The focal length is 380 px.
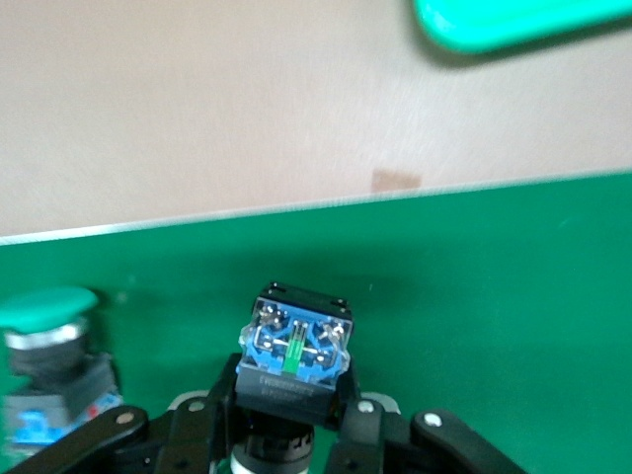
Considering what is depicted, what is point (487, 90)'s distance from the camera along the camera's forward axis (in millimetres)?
222

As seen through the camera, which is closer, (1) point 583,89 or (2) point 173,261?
(2) point 173,261

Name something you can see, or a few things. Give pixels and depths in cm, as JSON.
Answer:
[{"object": "button", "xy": [293, 351], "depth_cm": 13.4}]

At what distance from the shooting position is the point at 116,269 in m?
0.183

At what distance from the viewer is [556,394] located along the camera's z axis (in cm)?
16.8

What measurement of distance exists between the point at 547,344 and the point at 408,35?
0.182m

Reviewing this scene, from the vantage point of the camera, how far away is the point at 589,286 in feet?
0.532

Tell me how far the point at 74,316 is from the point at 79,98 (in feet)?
0.515

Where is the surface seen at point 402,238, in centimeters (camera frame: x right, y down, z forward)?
(3.7, 0.0, 16.8)

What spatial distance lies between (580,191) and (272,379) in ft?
0.477

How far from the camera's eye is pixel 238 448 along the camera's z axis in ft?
0.443

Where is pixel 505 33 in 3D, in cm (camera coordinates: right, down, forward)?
(9.6, -10.6, 19.5)

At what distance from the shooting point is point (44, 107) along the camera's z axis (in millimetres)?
255

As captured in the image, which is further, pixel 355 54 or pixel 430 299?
pixel 355 54

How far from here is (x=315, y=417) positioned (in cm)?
13.1

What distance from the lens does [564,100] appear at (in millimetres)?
218

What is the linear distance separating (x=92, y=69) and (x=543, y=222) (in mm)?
279

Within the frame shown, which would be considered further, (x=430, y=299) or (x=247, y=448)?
(x=430, y=299)
